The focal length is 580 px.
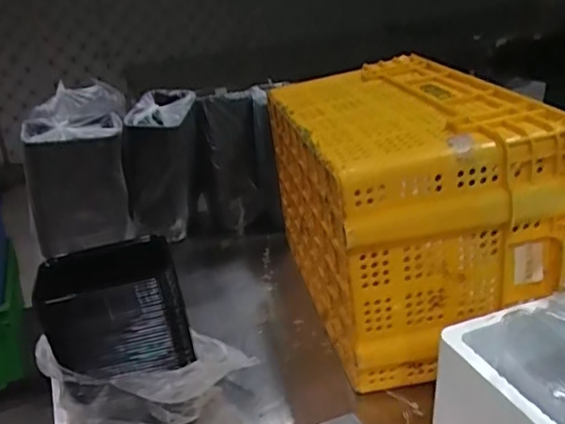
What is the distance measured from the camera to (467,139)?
77.7cm

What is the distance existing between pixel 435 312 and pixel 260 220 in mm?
686

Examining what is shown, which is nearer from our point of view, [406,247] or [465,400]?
[465,400]

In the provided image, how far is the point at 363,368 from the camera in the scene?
0.85 metres

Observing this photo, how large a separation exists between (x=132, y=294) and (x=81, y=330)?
9.6 centimetres

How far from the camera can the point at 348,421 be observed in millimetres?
679

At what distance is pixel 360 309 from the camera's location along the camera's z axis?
81.2 cm

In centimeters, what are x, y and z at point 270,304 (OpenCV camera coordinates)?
(-2.4, 17.9, 111.6)

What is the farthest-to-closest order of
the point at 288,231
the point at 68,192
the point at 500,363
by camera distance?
1. the point at 288,231
2. the point at 68,192
3. the point at 500,363

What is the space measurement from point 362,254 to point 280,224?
71.3 cm

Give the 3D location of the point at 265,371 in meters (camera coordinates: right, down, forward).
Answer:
(-0.027, 0.256, 0.926)

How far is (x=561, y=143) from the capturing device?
751 millimetres

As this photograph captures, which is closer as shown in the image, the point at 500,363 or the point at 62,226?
the point at 500,363

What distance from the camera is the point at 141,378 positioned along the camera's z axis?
76.0cm

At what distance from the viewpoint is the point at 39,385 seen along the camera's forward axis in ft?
6.33

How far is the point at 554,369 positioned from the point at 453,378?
0.11 meters

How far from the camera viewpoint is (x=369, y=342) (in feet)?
2.74

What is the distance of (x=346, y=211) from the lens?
748 mm

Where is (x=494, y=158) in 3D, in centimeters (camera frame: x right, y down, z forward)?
(26.9, -6.9, 75.4)

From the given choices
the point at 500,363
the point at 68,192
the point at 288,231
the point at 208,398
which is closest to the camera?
the point at 500,363

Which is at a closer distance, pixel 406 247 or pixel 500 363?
pixel 500 363

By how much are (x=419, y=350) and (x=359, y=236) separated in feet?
0.70

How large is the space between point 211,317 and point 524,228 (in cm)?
58.9
